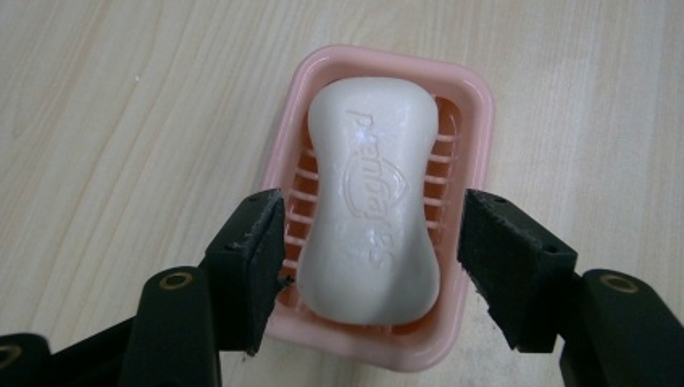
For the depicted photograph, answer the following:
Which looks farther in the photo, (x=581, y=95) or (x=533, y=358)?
(x=581, y=95)

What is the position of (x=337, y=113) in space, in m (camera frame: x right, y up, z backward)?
(-0.002, 0.029, -0.125)

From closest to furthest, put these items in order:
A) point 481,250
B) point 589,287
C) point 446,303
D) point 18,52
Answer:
point 589,287
point 481,250
point 446,303
point 18,52

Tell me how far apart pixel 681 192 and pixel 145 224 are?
25.3cm

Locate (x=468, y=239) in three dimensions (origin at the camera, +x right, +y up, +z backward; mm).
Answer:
(34, -12, -95)

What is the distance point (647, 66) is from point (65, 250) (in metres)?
0.301

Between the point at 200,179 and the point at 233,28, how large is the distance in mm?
85

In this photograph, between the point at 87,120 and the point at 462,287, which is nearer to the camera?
the point at 462,287

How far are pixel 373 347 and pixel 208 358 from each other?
0.283ft

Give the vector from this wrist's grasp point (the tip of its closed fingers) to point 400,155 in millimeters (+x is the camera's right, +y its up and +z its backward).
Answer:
(11, 21, -8)

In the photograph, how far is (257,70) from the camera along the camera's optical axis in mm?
184

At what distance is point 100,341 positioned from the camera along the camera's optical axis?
6.3cm

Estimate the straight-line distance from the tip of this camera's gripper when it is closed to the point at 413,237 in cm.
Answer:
1.7

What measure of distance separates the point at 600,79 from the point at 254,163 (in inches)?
6.97

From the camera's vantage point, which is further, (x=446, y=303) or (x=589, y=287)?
(x=446, y=303)

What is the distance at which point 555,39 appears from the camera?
6.99 inches

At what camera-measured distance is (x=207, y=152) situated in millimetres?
177

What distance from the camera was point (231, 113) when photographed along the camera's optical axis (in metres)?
0.180

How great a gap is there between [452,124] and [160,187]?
0.143 metres

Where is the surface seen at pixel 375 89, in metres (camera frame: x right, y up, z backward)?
(0.012, 0.038, -0.127)

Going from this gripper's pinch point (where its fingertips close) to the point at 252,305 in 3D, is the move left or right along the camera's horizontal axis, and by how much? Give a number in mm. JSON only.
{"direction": "left", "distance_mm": 28}

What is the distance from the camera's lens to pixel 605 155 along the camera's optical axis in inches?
6.49

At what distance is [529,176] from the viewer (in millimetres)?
165

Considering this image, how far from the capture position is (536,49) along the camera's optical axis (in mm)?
177

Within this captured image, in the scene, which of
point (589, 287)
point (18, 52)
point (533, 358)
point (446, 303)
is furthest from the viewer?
point (18, 52)

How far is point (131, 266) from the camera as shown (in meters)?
0.167

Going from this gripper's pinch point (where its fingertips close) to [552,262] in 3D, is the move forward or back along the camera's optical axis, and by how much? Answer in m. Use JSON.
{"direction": "back", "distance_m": 0.045}
